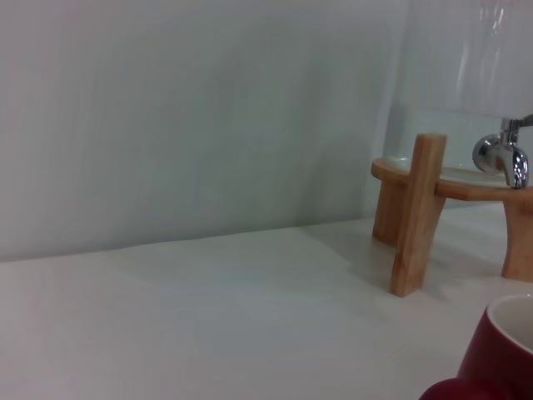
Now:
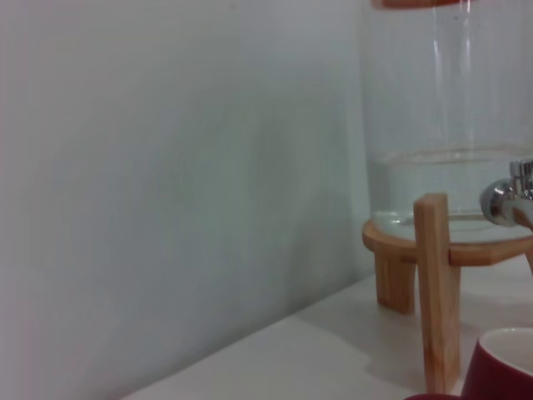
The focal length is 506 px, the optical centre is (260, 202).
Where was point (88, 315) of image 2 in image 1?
[138, 171]
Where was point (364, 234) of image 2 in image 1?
[373, 164]
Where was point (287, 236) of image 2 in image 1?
[310, 161]
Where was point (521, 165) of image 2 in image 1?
[511, 121]
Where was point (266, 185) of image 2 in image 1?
[302, 111]
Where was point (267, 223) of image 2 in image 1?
[295, 144]
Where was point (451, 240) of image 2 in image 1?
[441, 177]
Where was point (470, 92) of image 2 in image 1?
[489, 58]
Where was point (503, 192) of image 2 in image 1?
[491, 144]
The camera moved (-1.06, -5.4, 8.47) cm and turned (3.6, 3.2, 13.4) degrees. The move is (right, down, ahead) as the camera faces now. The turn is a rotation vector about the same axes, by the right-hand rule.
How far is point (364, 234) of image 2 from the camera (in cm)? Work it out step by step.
Match in image 1: (373, 164)
Lens distortion: small
Corrected for the turn = (373, 164) rotated by (-3.6, -3.2, -13.4) degrees = (336, 174)
Shift in y = 174 - 234 = -60 px
Pixels from centre = 174 - 202 = -28 px
Depth = (focal length · move down - pixels from centre · move ahead) / shift = (506 · (-5.4) - (-28) · 8.47) / (-60) = (-2732.4 - (-237.16)) / (-60) = -2495.24 / (-60) = 41.6 cm
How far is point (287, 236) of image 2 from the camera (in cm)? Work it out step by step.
Match in image 1: (310, 161)
Lens distortion: small
Corrected for the turn = (310, 161) rotated by (-3.6, -3.2, -13.4) degrees = (275, 186)
Shift in y = 186 - 236 = -50 px
Pixels from centre = 186 - 202 = -16 px
Depth = (focal length · move down - pixels from centre · move ahead) / shift = (506 · (-5.4) - (-16) · 8.47) / (-50) = (-2732.4 - (-135.52)) / (-50) = -2596.88 / (-50) = 51.9 cm
